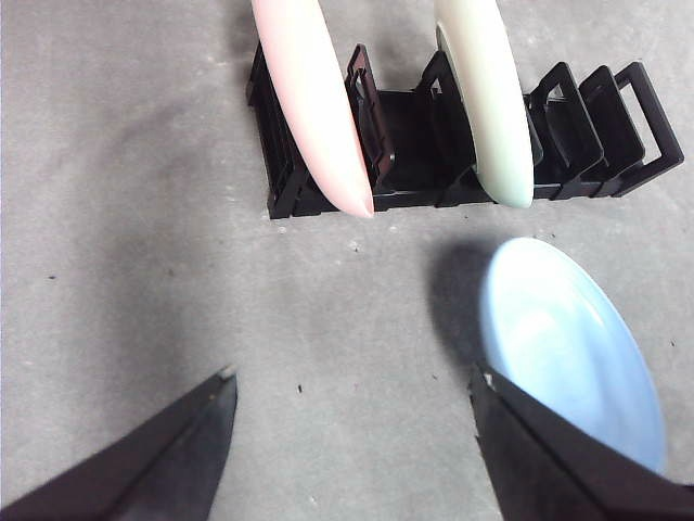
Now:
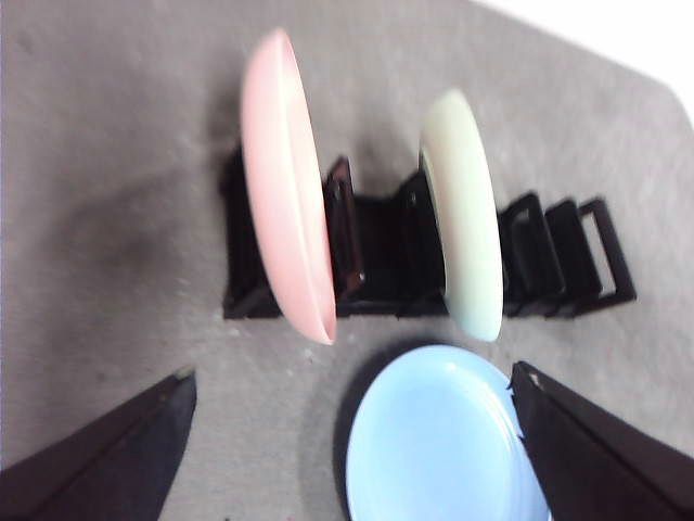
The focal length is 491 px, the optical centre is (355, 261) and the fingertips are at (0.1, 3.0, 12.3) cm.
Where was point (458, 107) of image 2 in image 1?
out of view
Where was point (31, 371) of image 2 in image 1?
[111, 271]
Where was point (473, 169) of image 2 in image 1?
[487, 29]
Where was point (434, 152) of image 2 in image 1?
[449, 22]
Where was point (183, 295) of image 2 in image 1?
[231, 200]
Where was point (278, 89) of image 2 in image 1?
out of view
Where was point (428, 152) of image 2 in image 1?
[444, 24]
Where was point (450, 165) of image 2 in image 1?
[466, 33]
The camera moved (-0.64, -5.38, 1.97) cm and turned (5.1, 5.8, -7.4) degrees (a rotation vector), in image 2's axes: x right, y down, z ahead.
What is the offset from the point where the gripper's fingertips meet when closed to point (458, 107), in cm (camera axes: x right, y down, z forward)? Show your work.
In image 1: out of view, so can't triangulate
Depth by eye ~ 33.5 cm
Right of the camera = (x - centre x) * depth / focal length = (458 - 355) * 33.5 / 491 = 7.0 cm
Down from the camera = (y - centre y) * depth / focal length = (107 - 261) * 33.5 / 491 = -10.5 cm
From the fingertips = (right, down, depth) - fingertips = (7.0, -10.5, 33.5) - (0.1, 3.0, 12.3) = (6.9, -13.5, 21.2) cm
Between the fingers? no
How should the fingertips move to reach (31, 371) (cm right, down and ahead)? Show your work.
In image 1: (111, 271)
Lens distortion: small
Without the rotation = (111, 271) rotated by (-5.1, -5.8, 7.4) degrees = (43, 280)
Shift in y = 280 - 371 = -91 px
Pixels from centre = 280 - 261 = 19 px
Depth = (focal length * move down - pixels from centre * move ahead) / shift = (491 * (-5.38) - 19 * 1.97) / (-91) = (-2641.58 - 37.43) / (-91) = -2679.01 / (-91) = 29.4 cm
Right of the camera ~ -19.2 cm
Down from the camera ~ 6.6 cm
From the fingertips = (right, down, depth) - fingertips = (-19.2, 6.6, 29.4) - (0.1, 3.0, 12.3) = (-19.3, 3.6, 17.1) cm
Between the fingers? no
